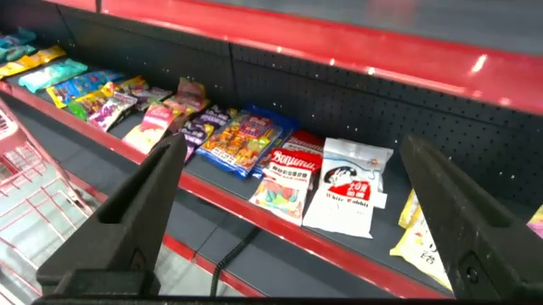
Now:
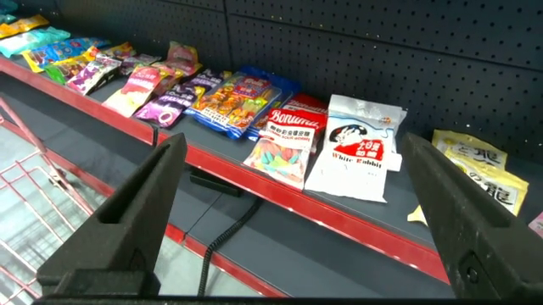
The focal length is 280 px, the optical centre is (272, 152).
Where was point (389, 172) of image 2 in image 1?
[375, 209]
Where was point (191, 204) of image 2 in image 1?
[199, 223]
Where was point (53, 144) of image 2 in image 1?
[69, 165]
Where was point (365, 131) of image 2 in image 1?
[355, 172]
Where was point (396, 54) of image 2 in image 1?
[382, 104]
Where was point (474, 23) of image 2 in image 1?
hidden
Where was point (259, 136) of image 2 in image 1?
[262, 174]
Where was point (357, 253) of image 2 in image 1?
hidden
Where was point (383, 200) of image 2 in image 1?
[370, 236]
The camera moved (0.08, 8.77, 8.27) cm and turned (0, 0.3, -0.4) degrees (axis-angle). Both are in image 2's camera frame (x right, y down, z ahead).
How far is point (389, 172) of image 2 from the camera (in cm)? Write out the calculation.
Same point in image 1: (375, 209)
Lens distortion: small
With the camera's turn undone = (375, 209) rotated by (0, -0.3, 0.4) degrees = (373, 210)
Parallax in y = 210 - 172 = 38 px
Pixels from centre = 210 - 152 = 58 px
Depth = (focal length * move down - pixels from centre * move ahead) / parallax = (280 * 8.77 - 58 * 8.27) / 38 = (2455.6 - 479.66) / 38 = 1975.94 / 38 = 52.0 cm
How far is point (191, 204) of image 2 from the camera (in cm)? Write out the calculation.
Same point in image 1: (199, 223)
Lens distortion: small
With the camera's turn undone = (199, 223) rotated by (0, -0.3, 0.4) degrees = (197, 223)
Parallax in y = 223 - 204 = 19 px
Pixels from centre = 223 - 152 = 71 px
Depth = (focal length * move down - pixels from centre * move ahead) / parallax = (280 * 8.77 - 71 * 8.27) / 19 = (2455.6 - 587.17) / 19 = 1868.43 / 19 = 98.3 cm
